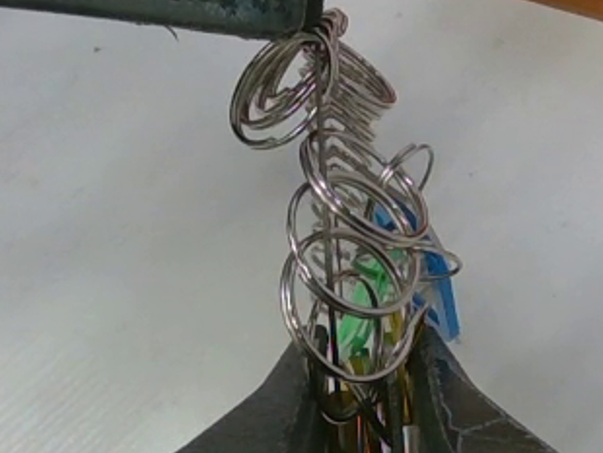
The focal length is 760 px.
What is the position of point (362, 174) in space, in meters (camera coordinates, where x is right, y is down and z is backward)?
(0.011, -0.010, -0.139)

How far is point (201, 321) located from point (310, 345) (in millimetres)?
135

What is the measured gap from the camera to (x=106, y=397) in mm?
251

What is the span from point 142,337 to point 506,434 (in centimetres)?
18.8

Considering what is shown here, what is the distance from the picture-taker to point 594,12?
0.288 metres

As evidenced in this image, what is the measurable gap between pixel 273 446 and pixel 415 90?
22.2 cm

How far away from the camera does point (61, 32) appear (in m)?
0.341

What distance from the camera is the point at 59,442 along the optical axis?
0.247 meters

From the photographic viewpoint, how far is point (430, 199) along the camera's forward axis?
26.5 centimetres

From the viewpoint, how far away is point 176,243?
27.6 centimetres

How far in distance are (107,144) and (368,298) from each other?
0.644ft

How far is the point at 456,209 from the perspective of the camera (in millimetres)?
261

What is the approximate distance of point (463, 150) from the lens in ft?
0.893

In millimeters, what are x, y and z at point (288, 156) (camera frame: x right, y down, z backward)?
(-4, -26, -285)

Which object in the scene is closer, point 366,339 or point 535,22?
point 366,339

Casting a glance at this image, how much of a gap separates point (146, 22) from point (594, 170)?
0.631ft

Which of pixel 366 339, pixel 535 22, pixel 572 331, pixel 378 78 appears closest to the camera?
pixel 366 339

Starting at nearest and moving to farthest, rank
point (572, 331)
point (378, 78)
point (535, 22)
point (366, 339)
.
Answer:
point (366, 339), point (378, 78), point (572, 331), point (535, 22)

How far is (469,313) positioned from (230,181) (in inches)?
3.98

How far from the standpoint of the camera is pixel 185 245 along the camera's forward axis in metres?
0.274

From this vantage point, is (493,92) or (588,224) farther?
(493,92)

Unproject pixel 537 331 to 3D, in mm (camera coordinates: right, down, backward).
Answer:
(75, 33, -233)

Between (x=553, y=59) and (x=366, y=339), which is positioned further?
(x=553, y=59)
